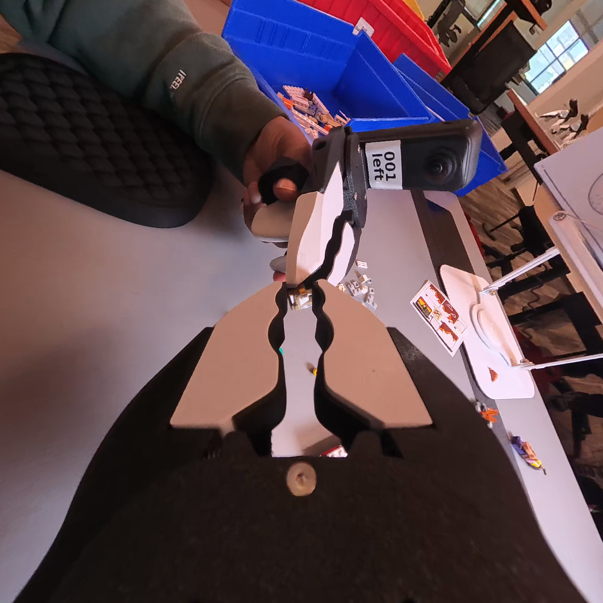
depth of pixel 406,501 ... 0.05 m
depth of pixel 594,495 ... 1.27 m
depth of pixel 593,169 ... 0.31 m
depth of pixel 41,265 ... 0.18 m
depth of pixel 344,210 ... 0.20 m
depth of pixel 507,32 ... 2.61 m
